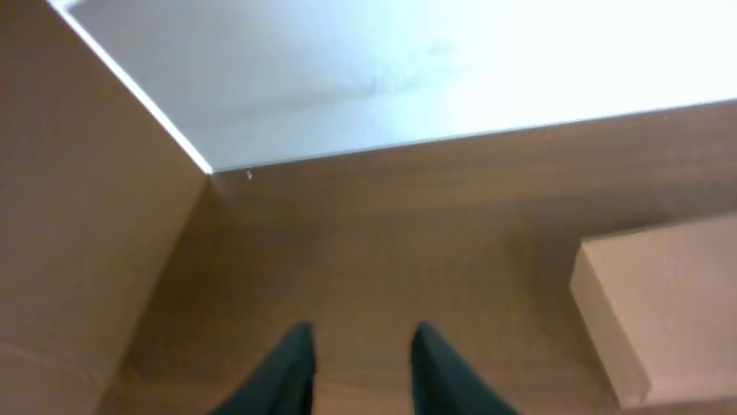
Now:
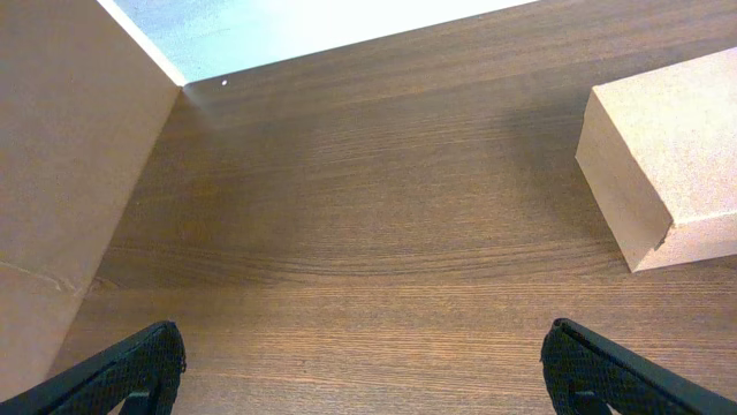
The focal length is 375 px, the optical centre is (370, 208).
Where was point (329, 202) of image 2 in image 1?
[346, 309]
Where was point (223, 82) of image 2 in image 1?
[249, 176]
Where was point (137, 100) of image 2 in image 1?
[170, 192]
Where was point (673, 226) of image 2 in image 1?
[650, 389]
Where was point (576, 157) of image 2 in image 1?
[570, 286]
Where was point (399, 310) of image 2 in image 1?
out of view
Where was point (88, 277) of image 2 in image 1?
[112, 365]
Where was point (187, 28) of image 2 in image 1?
[221, 131]
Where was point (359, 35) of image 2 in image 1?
[375, 144]
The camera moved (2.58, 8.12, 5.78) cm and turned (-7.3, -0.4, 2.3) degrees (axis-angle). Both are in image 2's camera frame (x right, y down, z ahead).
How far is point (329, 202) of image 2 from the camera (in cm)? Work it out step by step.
Same point in image 1: (346, 309)
Lens distortion: small
Corrected for the turn = (346, 309) rotated by (7.3, 0.4, -2.3) degrees = (352, 260)
Shift in y = 260 - 202 = 58 px
Pixels from centre = 260 - 208 = 52 px
Depth = (focal length * move down - pixels from centre * move ahead) / shift = (375 * 8.12 - 52 * 5.78) / 58 = (3045 - 300.56) / 58 = 2744.44 / 58 = 47.3 cm
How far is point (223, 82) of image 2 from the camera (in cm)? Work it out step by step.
Same point in image 1: (249, 176)
Lens distortion: small
Corrected for the turn = (249, 176) rotated by (7.3, 0.4, -2.3) degrees = (248, 132)
Shift in y = 132 - 82 = 50 px
Pixels from centre = 132 - 208 = -76 px
Depth = (focal length * move down - pixels from centre * move ahead) / shift = (375 * 8.12 - (-76) * 5.78) / 50 = (3045 - (-439.28)) / 50 = 3484.28 / 50 = 69.7 cm
